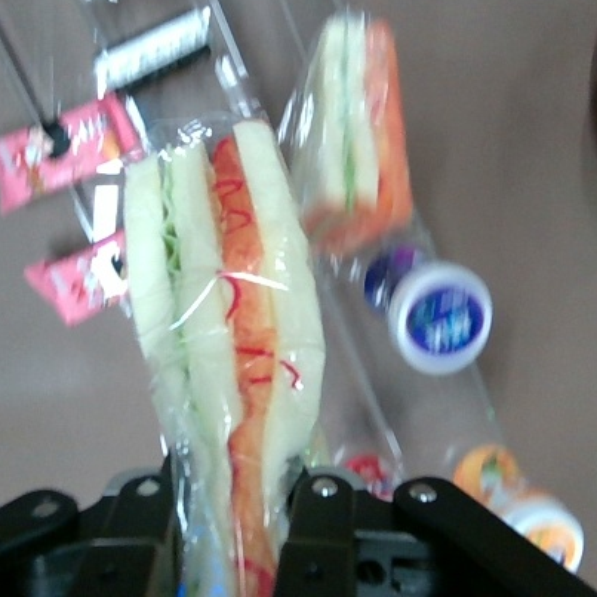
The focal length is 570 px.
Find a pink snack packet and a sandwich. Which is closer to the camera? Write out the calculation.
Pink snack packet: at (83, 282), depth ≈ 45.4 cm
Sandwich: at (221, 285), depth ≈ 14.6 cm
Depths: 14.6 < 45.4
Answer: sandwich
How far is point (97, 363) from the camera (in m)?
0.536
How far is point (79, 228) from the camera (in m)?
0.509
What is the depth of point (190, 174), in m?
0.168
